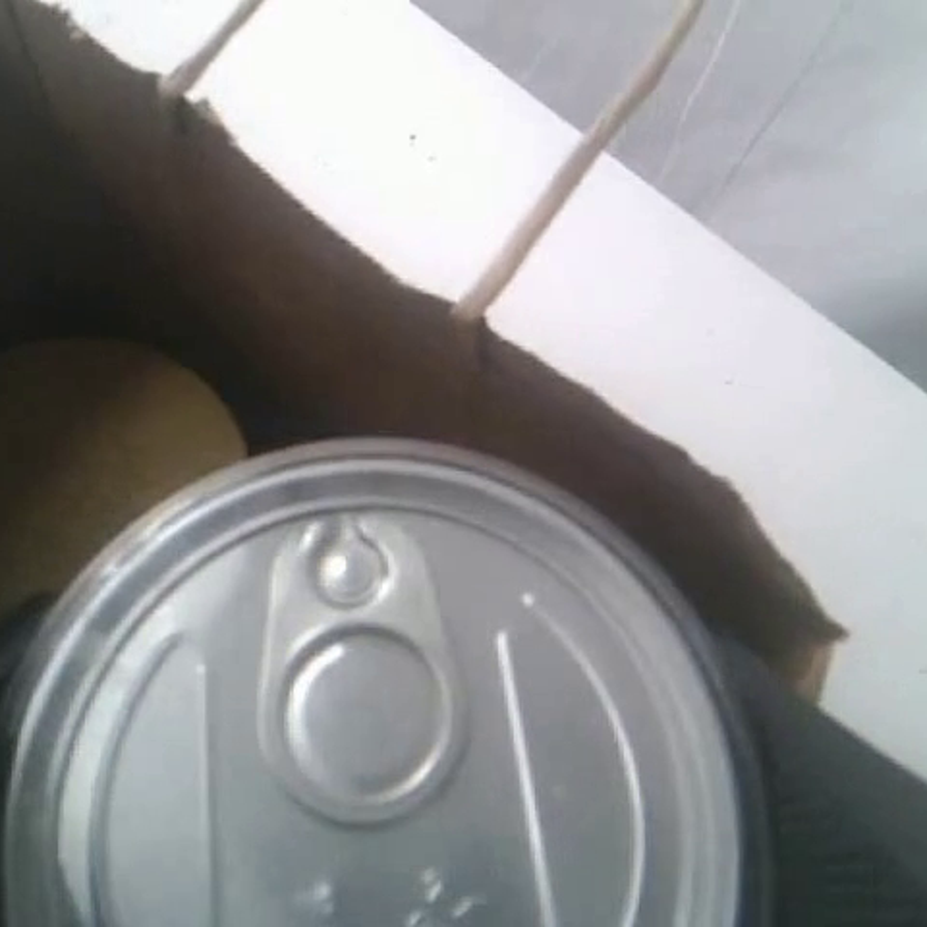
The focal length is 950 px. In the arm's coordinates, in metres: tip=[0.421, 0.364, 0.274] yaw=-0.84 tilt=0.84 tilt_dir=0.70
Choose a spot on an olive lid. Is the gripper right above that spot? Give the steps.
Olive lid: at (33, 485)
Where the gripper would land: (332, 837)
Offset right in the image ~ -0.077 m
Offset up in the image ~ 0.065 m
Image right, in the arm's axes = (cos(yaw), sin(yaw)) = (cos(-0.84), sin(-0.84)) = (0.667, -0.745)
Image up, in the arm's axes = (-sin(yaw), cos(yaw)) = (0.745, 0.667)
Move = offset right * image right + offset up * image up = -0.077 * (0.667, -0.745) + 0.065 * (0.745, 0.667) = (-0.003, 0.101) m
Target = tip + move = (0.421, 0.364) + (-0.003, 0.101) = (0.418, 0.465) m
Distance to move = sqrt((-0.003)**2 + 0.101**2) = 0.101 m
Lined up (within 0.02 m)? 0.101 >= 0.02, so no
